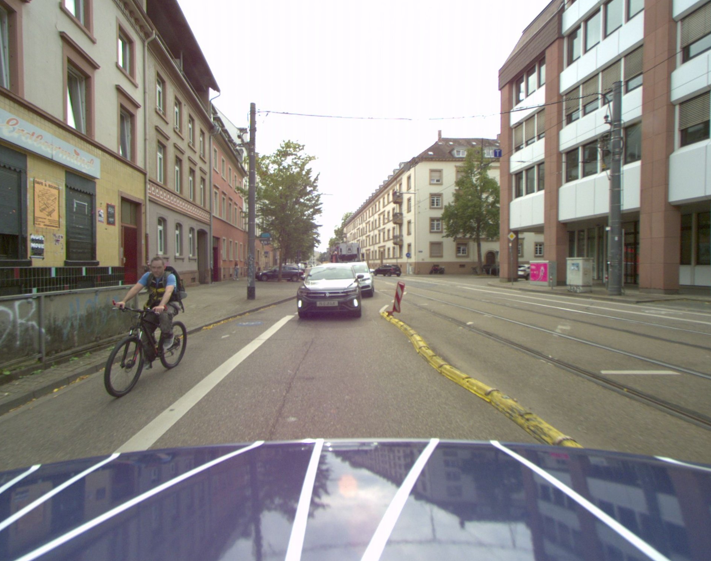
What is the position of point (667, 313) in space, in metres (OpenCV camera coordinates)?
(10.15, 1.05, 12.43)

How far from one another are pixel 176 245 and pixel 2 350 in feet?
47.5

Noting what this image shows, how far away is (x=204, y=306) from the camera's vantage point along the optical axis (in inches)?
459

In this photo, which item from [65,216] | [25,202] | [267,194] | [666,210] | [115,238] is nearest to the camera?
[25,202]

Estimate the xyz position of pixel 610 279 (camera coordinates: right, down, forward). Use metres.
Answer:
(12.22, -0.11, 18.02)

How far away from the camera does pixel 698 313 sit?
40.1 feet

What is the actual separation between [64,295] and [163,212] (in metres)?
7.60

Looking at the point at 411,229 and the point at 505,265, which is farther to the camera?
the point at 411,229

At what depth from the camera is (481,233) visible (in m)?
46.4

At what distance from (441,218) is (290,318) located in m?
34.7

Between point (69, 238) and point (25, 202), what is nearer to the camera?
point (25, 202)

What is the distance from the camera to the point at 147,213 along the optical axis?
13.4 m

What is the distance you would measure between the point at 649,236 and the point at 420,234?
29860 mm

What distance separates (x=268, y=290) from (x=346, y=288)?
1266 cm

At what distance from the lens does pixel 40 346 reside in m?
4.27

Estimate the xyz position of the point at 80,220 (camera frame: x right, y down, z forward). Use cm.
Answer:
(-826, -178, 928)

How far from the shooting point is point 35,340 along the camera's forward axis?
13.7 ft

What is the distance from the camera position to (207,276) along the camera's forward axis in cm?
2275

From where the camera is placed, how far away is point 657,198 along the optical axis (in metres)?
15.6

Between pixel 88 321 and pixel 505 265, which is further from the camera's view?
pixel 505 265

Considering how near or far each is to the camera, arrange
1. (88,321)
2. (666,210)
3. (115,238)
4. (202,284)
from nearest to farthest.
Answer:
(88,321)
(115,238)
(666,210)
(202,284)

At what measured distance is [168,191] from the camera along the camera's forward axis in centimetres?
1546

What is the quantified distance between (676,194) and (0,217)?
22401 millimetres
